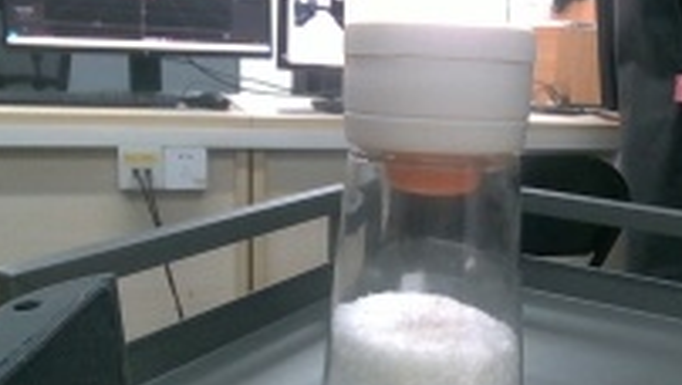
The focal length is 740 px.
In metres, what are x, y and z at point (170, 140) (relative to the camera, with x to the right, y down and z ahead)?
(-0.344, -0.103, 1.555)

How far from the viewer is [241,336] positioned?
1.120 ft

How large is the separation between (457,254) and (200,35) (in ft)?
5.793

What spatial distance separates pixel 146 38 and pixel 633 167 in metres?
1.183

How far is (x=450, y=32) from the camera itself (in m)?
0.203

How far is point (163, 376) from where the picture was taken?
0.983 ft

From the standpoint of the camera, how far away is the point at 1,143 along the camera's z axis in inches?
58.41

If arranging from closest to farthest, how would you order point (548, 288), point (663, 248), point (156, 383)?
1. point (156, 383)
2. point (548, 288)
3. point (663, 248)

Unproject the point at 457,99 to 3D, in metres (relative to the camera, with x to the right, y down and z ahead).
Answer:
(0.033, -0.025, 0.204)

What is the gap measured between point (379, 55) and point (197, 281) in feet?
4.858

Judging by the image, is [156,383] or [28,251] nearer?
[156,383]

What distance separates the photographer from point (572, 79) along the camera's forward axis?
7.522 feet

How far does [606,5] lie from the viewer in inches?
65.17

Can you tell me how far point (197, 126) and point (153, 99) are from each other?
0.776 ft

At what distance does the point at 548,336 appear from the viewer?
35.7 cm

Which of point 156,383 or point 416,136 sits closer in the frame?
point 416,136

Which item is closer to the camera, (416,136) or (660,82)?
(416,136)

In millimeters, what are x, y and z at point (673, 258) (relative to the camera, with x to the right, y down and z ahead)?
(632, 124, 1339)

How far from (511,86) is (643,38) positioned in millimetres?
1430

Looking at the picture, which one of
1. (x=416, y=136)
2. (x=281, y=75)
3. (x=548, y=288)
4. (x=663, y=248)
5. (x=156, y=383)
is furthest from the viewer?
(x=281, y=75)

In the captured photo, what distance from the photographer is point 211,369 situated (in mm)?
310

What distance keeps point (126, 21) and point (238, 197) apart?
555 mm

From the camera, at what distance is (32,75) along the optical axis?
232.0cm
